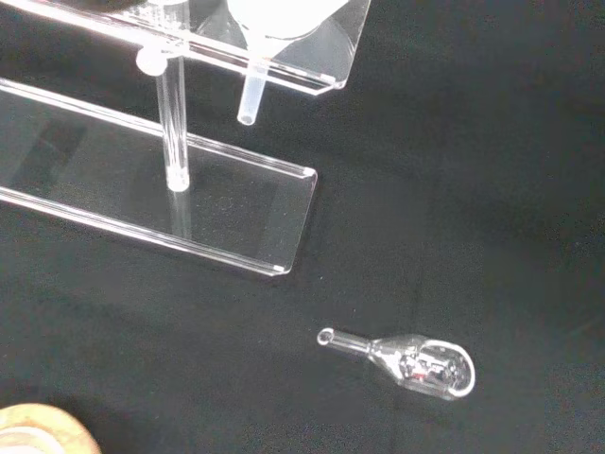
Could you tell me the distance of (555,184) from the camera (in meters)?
0.500

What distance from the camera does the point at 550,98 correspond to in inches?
21.70

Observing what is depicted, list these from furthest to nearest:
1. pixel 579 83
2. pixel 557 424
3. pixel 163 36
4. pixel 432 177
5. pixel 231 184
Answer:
pixel 579 83
pixel 432 177
pixel 231 184
pixel 557 424
pixel 163 36

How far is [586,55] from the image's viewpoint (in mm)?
591

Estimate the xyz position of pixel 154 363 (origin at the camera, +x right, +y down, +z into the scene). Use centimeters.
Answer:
(-9.7, 8.8, 37.5)

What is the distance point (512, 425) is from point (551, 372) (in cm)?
5.2

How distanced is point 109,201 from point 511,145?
0.343m

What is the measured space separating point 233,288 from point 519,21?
419 millimetres

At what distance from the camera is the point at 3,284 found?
15.16 inches

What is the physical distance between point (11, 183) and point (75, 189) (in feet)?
0.143

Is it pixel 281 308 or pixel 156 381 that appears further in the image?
pixel 281 308

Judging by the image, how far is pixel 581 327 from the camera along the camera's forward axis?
1.433 ft

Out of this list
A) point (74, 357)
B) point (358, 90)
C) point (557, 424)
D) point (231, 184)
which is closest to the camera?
point (74, 357)

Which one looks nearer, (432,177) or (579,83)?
(432,177)

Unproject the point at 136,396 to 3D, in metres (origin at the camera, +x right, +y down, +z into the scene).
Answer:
(-0.105, 0.106, 0.364)

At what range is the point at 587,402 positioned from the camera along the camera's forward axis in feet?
1.339

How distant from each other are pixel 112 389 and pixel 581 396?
0.319 meters

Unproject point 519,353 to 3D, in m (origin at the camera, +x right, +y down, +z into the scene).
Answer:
(0.154, 0.090, 0.418)

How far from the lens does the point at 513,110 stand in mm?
537

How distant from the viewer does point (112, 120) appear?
1.510ft

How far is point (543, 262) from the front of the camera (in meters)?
0.460

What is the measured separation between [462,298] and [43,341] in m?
0.292

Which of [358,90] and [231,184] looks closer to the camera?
[231,184]
